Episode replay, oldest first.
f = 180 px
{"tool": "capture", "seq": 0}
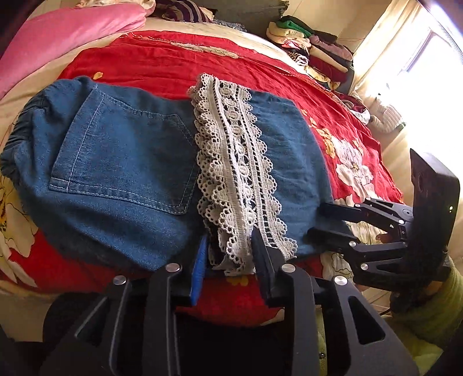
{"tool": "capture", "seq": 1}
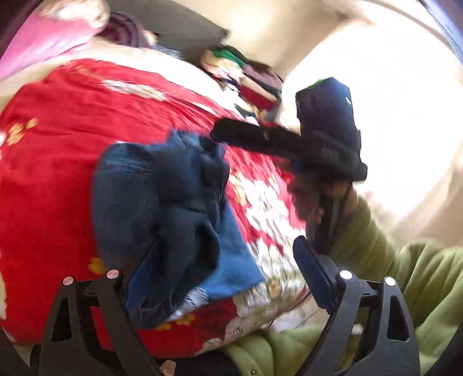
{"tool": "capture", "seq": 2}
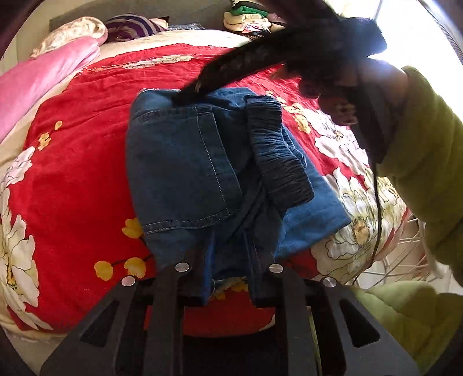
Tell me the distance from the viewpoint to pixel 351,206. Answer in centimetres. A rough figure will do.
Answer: 19 centimeters
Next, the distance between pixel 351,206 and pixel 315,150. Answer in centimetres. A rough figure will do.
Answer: 9 centimeters
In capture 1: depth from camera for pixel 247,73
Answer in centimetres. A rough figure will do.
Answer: 161 centimeters
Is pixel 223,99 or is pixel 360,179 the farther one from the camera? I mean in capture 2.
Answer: pixel 360,179
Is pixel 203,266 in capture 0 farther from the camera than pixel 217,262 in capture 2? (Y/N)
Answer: N
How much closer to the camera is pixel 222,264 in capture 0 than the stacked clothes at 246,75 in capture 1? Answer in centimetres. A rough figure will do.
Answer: 151 centimeters
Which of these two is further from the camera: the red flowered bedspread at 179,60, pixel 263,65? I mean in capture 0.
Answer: pixel 263,65
